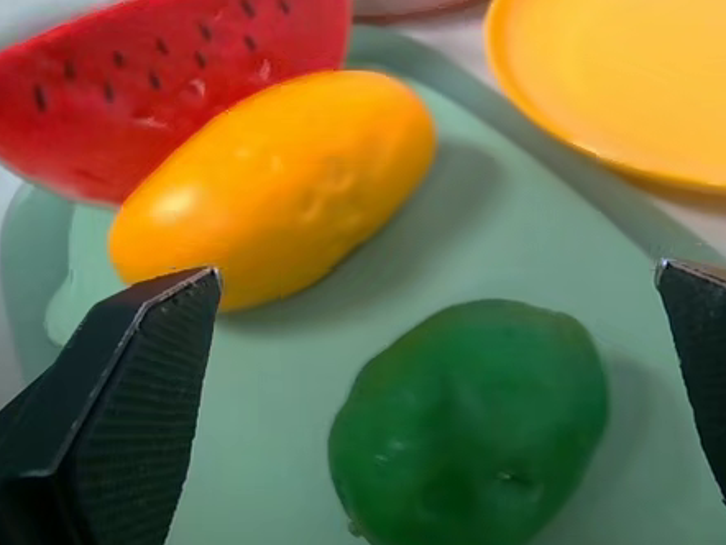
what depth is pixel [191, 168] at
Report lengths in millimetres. 193 millimetres.
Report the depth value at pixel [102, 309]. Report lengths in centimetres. 7.7 centimetres.
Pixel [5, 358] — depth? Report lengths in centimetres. 23.4 centimetres.
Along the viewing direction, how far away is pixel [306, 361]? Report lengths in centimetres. 20.5 centimetres.
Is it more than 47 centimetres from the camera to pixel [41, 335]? No.
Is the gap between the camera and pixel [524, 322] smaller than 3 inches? No.
